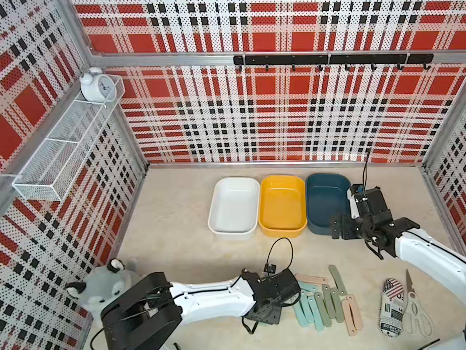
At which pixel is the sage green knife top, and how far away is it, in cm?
(332, 268), 95.3 cm
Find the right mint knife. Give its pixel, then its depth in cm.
(319, 325), 83.5 cm
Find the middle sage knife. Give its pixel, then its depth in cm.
(327, 298), 88.1 cm
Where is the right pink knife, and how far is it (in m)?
(353, 319), 0.840 m
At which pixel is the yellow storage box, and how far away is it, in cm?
(282, 211), 108.5 cm
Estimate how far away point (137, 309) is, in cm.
47.9
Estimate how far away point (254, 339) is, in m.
0.817
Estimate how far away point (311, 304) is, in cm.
87.0
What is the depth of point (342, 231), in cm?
80.3
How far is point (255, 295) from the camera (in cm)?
59.2
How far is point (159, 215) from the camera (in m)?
1.078
